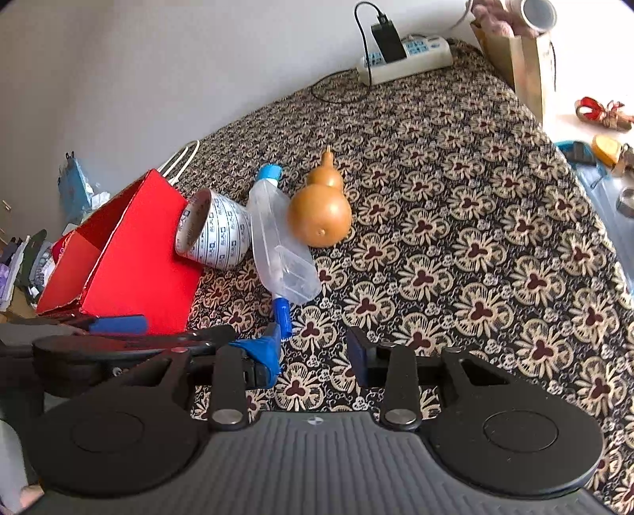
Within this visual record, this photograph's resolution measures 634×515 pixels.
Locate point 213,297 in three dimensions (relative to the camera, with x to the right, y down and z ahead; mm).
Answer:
(-115, 44, 315)

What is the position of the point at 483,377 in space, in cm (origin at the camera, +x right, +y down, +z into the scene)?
(4.7, 3.3, 6.8)

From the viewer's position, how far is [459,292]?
194 millimetres

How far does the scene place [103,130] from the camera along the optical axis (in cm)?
65.9

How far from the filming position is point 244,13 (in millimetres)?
430

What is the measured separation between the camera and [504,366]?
0.151 m

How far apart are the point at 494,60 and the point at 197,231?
49.9cm

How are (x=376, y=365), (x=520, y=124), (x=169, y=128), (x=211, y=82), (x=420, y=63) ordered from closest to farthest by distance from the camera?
(x=376, y=365) → (x=520, y=124) → (x=420, y=63) → (x=211, y=82) → (x=169, y=128)

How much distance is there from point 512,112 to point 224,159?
0.485 m

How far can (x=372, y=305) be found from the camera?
22.4 cm

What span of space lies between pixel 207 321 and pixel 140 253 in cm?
10.3

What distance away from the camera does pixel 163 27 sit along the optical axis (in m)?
0.438

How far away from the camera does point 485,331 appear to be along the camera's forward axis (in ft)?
0.558

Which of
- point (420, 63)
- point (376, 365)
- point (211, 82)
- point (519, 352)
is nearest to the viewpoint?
point (376, 365)

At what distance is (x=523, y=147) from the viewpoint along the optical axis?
22.9 cm

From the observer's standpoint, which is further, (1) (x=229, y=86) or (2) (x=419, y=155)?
(1) (x=229, y=86)

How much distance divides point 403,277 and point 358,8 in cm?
52.8

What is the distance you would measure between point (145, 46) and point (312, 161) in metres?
0.550

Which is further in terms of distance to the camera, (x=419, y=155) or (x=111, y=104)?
(x=111, y=104)

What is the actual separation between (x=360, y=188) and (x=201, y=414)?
0.872ft

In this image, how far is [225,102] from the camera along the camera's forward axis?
2.010 feet

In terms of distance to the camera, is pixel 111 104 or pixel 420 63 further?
pixel 111 104

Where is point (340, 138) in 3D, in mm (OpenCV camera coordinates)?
(32, -161, 375)
